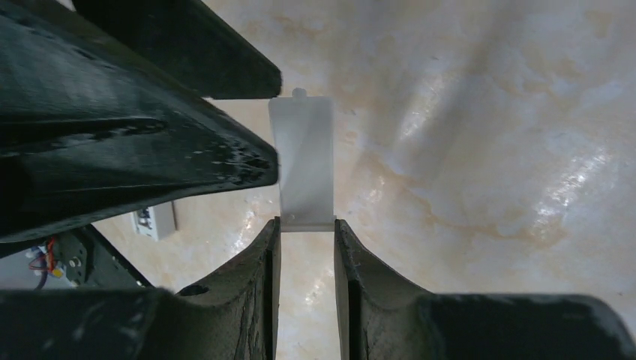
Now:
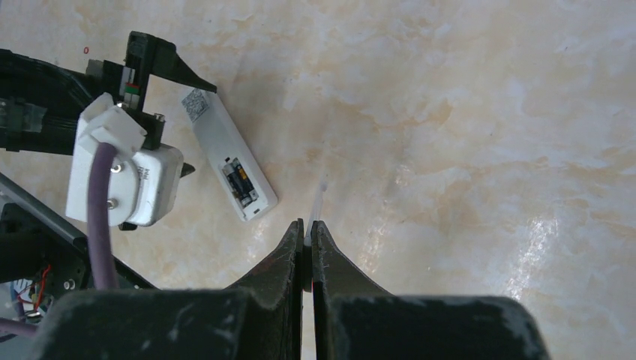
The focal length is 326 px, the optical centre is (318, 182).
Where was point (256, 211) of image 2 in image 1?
hidden
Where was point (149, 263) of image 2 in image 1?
[148, 266]
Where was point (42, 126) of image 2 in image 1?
moved
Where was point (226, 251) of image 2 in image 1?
hidden
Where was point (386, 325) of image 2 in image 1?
on the gripper
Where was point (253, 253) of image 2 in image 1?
hidden
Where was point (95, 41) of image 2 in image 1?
out of view
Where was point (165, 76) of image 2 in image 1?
moved
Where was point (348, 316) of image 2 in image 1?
on the gripper
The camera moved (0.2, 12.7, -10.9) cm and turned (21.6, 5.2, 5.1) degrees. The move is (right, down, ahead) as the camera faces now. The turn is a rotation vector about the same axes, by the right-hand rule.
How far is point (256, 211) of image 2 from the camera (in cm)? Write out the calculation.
In image 1: hidden, so can't triangulate
Estimated depth ≈ 30.1 cm
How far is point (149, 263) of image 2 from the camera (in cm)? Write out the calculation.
In image 1: (148, 266)
Lens distortion: small
Corrected for the turn = (148, 266) rotated by (-21.6, -5.2, -5.1) degrees = (82, 453)
Disparity in y = 453 − 263 = 190 px
Pixels from centre = 453 − 182 = 271 px
Depth = (focal length × move down − pixels from centre × move ahead) / disparity = (326 × 12.7 − 271 × (-10.9)) / 190 = (4140.2 − (-2953.9)) / 190 = 7094.1 / 190 = 37.3 cm
